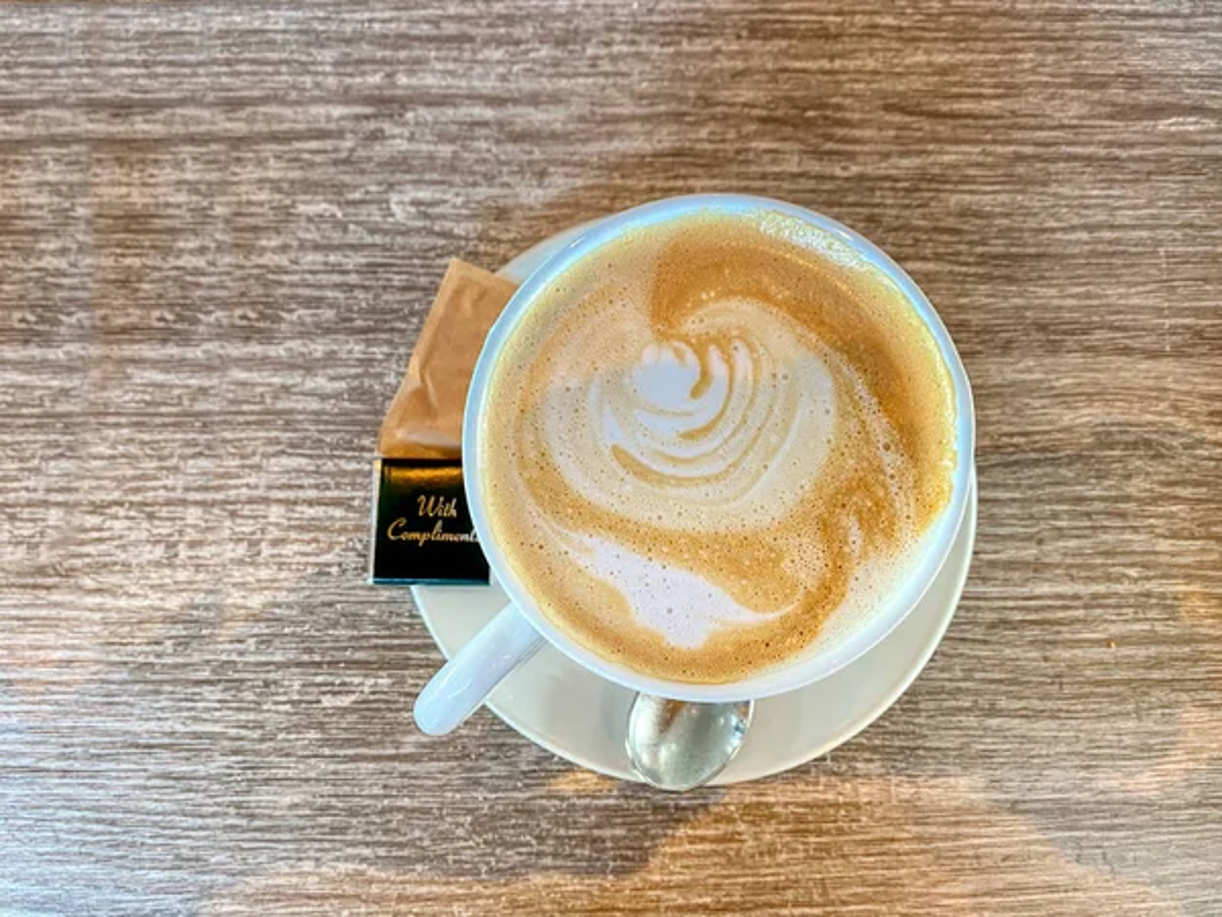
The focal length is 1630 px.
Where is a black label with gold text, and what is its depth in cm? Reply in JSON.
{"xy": [422, 524], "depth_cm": 39.0}
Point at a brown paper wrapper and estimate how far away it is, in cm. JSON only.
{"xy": [442, 365], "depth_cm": 39.7}
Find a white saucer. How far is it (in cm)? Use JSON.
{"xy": [774, 726], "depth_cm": 40.1}
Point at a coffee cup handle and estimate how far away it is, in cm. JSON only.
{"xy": [475, 671], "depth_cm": 35.5}
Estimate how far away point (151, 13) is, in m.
0.430
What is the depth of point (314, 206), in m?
0.427
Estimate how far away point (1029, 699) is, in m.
0.415
